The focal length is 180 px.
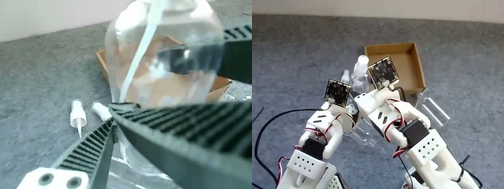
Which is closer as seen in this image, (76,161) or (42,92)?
(76,161)

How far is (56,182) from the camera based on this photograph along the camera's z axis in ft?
0.23

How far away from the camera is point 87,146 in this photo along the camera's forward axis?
9.9 centimetres

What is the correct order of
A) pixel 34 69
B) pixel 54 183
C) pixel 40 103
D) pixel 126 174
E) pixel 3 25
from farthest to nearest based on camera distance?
pixel 3 25
pixel 34 69
pixel 40 103
pixel 126 174
pixel 54 183

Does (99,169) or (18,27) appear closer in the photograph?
(99,169)

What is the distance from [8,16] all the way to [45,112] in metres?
0.30

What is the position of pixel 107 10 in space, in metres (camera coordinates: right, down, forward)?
(-0.054, -0.243, 0.522)

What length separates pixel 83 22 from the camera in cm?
51.9

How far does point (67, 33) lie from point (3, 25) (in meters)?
0.16

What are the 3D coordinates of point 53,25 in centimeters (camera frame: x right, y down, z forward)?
(-20.1, -18.9, 49.5)

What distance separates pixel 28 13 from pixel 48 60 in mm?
157

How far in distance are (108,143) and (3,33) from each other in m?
0.51

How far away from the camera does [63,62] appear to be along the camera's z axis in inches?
15.52

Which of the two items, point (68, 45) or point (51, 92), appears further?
point (68, 45)

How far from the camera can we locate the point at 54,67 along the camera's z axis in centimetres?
38.4

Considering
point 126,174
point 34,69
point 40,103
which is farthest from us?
point 34,69

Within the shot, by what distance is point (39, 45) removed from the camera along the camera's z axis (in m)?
0.44

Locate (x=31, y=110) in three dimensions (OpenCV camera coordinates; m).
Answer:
(-0.164, 0.030, 0.308)

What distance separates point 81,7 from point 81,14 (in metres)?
0.02

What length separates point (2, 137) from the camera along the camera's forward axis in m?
0.28

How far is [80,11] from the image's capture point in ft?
1.63

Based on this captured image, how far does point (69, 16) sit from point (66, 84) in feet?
0.82

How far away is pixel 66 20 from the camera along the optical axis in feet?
1.64
